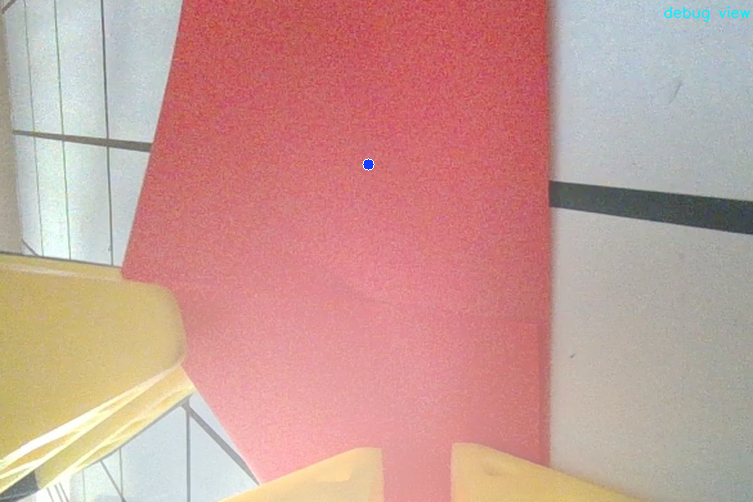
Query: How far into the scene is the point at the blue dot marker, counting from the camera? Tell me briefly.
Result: Around 10.5 centimeters.
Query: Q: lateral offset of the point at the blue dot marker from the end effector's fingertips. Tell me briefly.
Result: Just about 1.0 centimeters left.
